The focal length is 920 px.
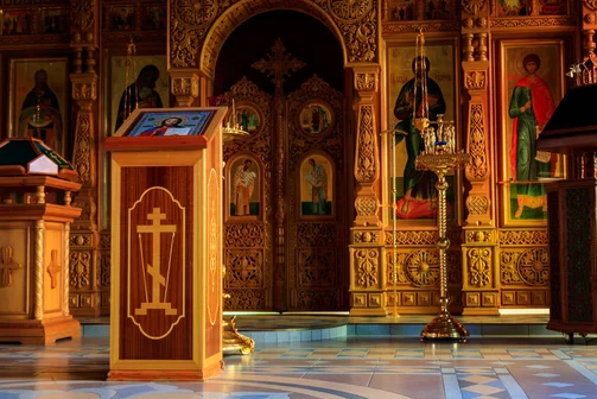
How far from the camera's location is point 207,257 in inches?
217

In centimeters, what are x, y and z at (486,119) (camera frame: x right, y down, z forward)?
(216, -92, 1050)

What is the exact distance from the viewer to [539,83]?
35.0ft

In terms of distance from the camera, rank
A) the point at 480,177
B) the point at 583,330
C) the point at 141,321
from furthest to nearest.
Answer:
the point at 480,177
the point at 583,330
the point at 141,321

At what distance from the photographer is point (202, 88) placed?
10.9m

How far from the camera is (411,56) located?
35.4ft

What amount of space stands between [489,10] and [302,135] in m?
2.71

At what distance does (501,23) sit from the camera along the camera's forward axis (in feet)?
34.8

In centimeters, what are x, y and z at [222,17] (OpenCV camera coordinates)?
(-88, -212, 1067)

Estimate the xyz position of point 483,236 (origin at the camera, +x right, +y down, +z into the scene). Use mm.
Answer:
(2095, 423, 10319)

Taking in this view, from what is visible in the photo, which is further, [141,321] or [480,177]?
[480,177]

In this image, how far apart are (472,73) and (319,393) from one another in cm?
637

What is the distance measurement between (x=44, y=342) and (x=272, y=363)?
9.00 ft

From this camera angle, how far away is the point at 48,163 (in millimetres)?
8653

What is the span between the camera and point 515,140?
1063 cm

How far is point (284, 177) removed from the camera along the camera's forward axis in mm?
11334

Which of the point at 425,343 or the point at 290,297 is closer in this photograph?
the point at 425,343

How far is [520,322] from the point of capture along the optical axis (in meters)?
9.22

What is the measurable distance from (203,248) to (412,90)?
5869mm

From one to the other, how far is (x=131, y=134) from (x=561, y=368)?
3.20 m

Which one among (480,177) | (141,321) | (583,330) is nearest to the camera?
(141,321)

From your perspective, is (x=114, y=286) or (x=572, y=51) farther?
(x=572, y=51)

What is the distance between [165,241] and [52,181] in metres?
3.50
